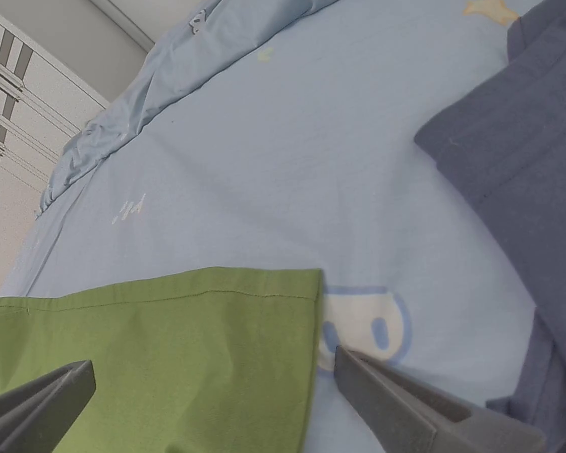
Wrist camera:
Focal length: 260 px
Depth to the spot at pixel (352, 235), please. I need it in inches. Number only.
4.1
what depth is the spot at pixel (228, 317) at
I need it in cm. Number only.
10.6
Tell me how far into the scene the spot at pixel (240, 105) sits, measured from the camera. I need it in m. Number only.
0.225
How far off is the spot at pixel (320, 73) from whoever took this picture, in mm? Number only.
183
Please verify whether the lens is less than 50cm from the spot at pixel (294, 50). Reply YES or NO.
YES.
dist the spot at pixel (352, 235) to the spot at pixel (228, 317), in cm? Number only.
6.1
